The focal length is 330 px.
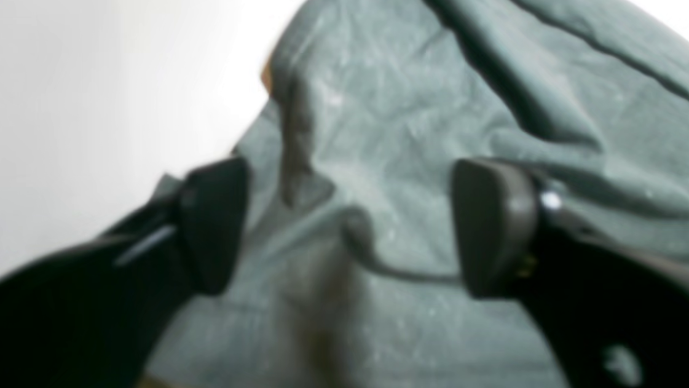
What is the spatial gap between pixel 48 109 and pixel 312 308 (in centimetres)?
17.7

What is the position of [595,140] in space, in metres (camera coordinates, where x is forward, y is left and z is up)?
(0.176, -0.136, 0.029)

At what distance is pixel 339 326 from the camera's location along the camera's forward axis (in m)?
0.169

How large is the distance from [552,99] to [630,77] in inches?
2.40

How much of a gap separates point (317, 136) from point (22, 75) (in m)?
0.167

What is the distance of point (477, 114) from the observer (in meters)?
0.180

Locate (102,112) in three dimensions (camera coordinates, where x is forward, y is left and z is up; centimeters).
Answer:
(18.4, 13.1, 4.4)

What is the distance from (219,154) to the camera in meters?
0.185

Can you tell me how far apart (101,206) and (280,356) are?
12.3 cm

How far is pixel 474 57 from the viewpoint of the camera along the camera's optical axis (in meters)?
0.186

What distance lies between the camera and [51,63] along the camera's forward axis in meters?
0.186

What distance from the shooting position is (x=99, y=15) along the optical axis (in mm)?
191

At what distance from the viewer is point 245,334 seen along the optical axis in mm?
176

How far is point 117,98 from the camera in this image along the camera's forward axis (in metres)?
0.185
